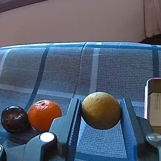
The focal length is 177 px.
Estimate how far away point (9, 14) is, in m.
1.044
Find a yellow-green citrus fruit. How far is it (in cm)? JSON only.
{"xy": [101, 110], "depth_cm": 10.7}
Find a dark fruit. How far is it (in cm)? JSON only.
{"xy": [15, 119], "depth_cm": 21.5}
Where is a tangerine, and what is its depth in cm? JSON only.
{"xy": [44, 114], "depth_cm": 21.6}
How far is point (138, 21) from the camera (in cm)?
221.7
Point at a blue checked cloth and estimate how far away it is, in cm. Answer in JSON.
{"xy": [111, 64], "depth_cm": 30.4}
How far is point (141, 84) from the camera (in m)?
0.280
